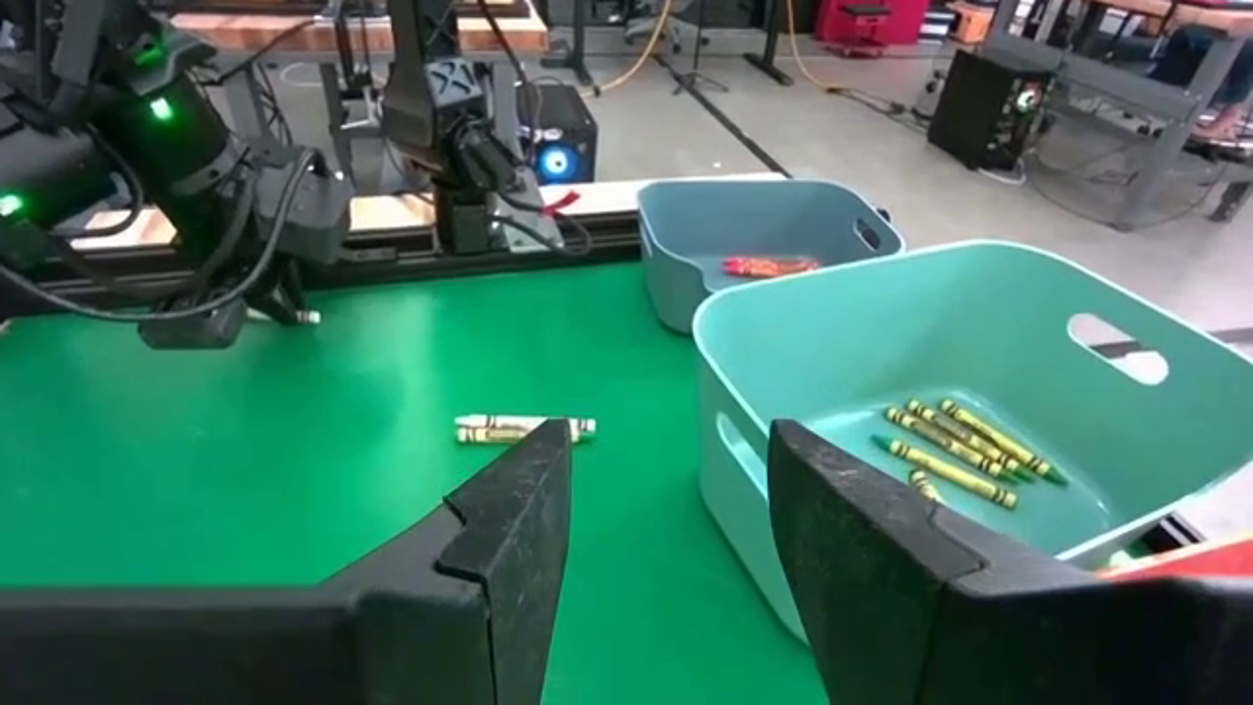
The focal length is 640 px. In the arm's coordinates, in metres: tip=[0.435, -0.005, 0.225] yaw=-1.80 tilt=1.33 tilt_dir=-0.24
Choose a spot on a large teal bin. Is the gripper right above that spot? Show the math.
Large teal bin: at (786, 353)
Where the gripper would land: below the picture
Gap right in the picture ≈ 0.094 m
Gap up in the picture ≈ 0.247 m
Picture right, in the arm's axes = (cos(yaw), sin(yaw)) = (cos(-1.80), sin(-1.80)) = (-0.227, -0.974)
Picture up, in the arm's axes = (-sin(yaw), cos(yaw)) = (0.974, -0.227)
Move = gap right × picture right + gap up × picture up = 0.094 × (-0.227, -0.974) + 0.247 × (0.974, -0.227) = (0.219, -0.148) m
Goal = tip + move = (0.435, -0.005) + (0.219, -0.148) = (0.654, -0.153) m
Distance to move = √(0.219² + (-0.148)²) = 0.264 m
Lined up (within 0.02 m)? 0.264 ≥ 0.02, so no
